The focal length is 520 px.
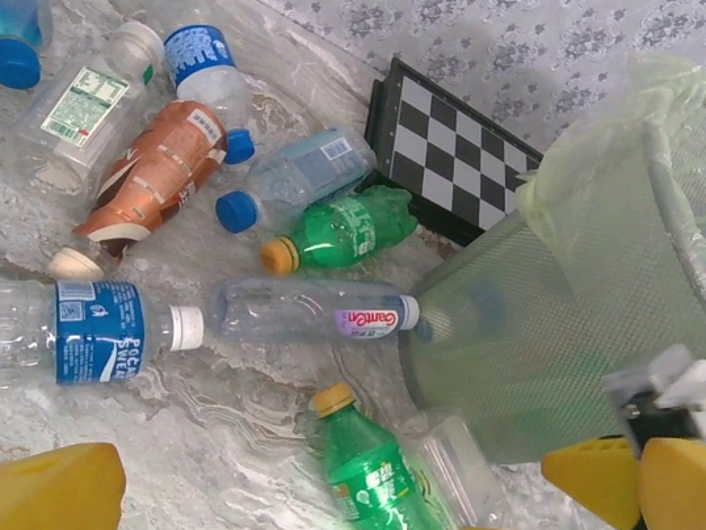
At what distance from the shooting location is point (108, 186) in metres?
0.367

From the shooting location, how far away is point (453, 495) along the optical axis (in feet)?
1.293

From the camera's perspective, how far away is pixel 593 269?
1.044ft

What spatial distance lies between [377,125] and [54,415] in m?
0.406

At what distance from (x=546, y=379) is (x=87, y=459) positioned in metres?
0.353

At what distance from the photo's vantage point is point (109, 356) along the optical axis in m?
0.309

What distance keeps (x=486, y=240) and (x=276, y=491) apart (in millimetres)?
258

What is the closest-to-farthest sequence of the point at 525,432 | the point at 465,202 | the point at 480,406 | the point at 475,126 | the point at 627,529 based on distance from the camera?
the point at 627,529 < the point at 525,432 < the point at 480,406 < the point at 465,202 < the point at 475,126

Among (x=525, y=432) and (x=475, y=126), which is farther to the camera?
(x=475, y=126)

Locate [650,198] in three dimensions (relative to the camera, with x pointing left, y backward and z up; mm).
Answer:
(-168, -285, 38)

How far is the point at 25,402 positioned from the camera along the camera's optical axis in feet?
1.065

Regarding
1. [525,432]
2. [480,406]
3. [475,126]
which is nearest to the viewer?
[525,432]

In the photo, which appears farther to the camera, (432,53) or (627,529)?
(432,53)

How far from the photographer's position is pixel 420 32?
0.626 meters

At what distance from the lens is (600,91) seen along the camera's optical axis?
671 millimetres

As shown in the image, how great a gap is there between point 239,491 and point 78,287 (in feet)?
0.586

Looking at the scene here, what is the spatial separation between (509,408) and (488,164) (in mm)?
320

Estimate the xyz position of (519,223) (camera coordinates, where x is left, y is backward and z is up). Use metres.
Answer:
(-0.126, -0.388, 0.031)

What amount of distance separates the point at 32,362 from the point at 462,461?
31.4 centimetres

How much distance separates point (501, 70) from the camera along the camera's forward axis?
0.661 metres

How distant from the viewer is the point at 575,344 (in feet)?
1.144

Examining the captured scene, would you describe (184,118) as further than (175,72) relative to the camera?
No

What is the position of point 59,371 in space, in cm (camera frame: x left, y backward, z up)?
(17.0, -30.0, -6.2)
